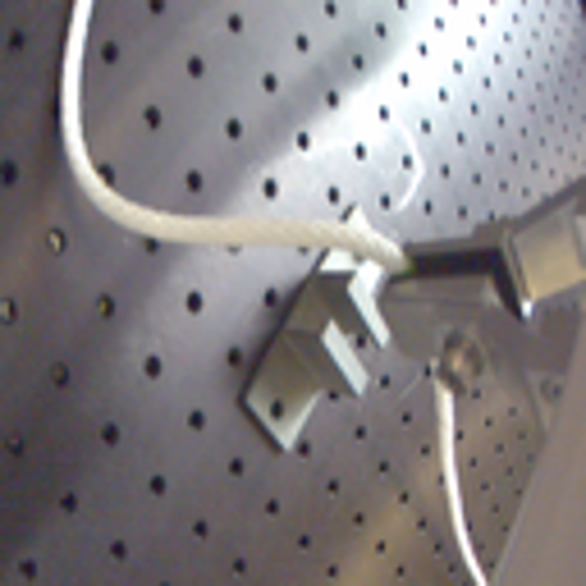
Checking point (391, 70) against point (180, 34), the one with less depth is point (180, 34).
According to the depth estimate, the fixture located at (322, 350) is 194 millimeters from the camera.
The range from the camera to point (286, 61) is 206 millimeters.
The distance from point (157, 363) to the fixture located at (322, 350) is 66 millimeters.
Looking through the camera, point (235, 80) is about 192 millimeters away.
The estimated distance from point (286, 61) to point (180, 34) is 51 millimeters.
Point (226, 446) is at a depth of 196 millimeters.
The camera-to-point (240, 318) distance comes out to 198 millimeters.
